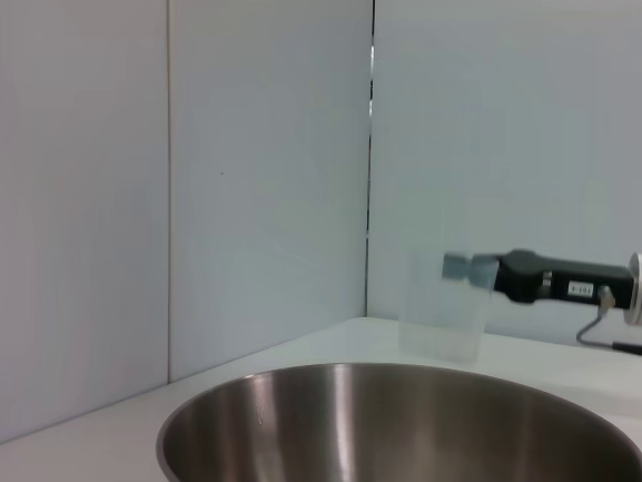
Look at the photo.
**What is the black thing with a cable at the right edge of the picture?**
Part of a robot arm

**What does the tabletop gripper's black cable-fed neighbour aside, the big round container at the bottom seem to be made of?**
It seems to be made of shiny metal, probably stainless steel.

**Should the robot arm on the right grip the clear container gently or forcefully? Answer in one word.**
Gently

**depth of the bowl at (401, 426)
Tell me briefly.**
Roughly 410mm.

